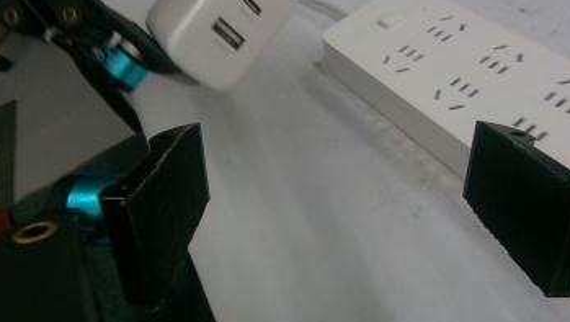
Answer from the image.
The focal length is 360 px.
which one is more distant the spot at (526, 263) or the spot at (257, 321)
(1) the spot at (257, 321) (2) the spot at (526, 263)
(1) the spot at (257, 321)
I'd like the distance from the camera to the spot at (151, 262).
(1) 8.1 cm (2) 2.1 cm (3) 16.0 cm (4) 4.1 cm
(1) 8.1 cm
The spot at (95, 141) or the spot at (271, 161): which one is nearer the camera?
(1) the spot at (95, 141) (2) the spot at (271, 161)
(2) the spot at (271, 161)
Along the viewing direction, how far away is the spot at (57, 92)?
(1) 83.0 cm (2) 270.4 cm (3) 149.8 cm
(3) 149.8 cm
